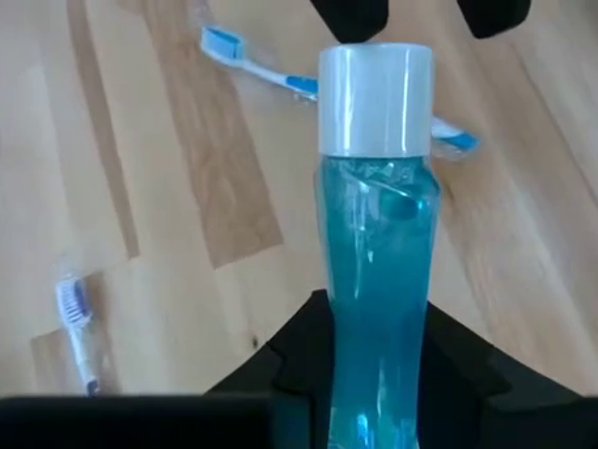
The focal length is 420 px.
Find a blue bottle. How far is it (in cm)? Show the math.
Position in the image: (374, 248)
Endpoints: (325, 256), (431, 256)
Apparent size = 431 - 325 = 106 px
Actual size ≈ 2.1 cm
Depth = focal length * actual size / apparent size = 420 * 2.1 / 106 = 8.3 cm
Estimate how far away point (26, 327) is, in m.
0.269
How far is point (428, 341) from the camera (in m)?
0.079
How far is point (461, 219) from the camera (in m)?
0.229
